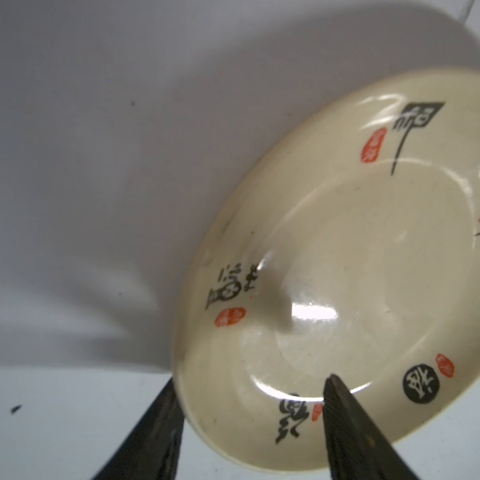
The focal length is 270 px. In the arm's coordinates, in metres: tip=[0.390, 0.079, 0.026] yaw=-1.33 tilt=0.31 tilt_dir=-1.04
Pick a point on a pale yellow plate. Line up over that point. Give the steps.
Pale yellow plate: at (370, 257)
Where the gripper would land: (248, 381)
Error right in the image: about 0.049 m
Error up in the image: about 0.037 m
Image right, in the arm's axes = (cos(yaw), sin(yaw)) = (cos(-1.33), sin(-1.33)) = (0.238, -0.971)
Image up, in the arm's axes = (-sin(yaw), cos(yaw)) = (0.971, 0.238)
Move = error right * image right + error up * image up = 0.049 * (0.238, -0.971) + 0.037 * (0.971, 0.238) = (0.048, -0.039) m
New position = tip + move = (0.390, 0.079) + (0.048, -0.039) = (0.438, 0.040) m
Length of the move = sqrt(0.048^2 + (-0.039)^2) = 0.062 m
Lined up before the move (within 0.02 m)? 0.062 >= 0.02, so no
